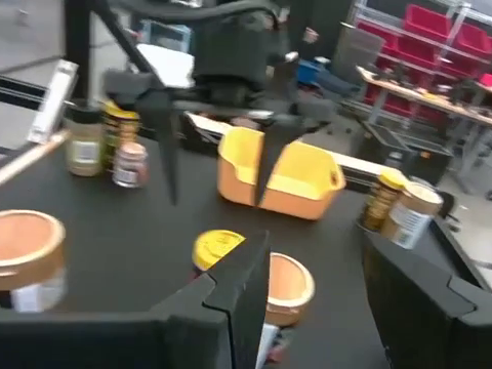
Which side edge of the image does the wider tan-topped jar @ (9, 242) manage to be nearer to than the yellow lid @ (216, 241), right or left?
left
Suppose a coordinate system puts the wider tan-topped jar @ (9, 242) at a lower x than the yellow lid @ (216, 241). Toward which image side, right or left, does x increase?
right
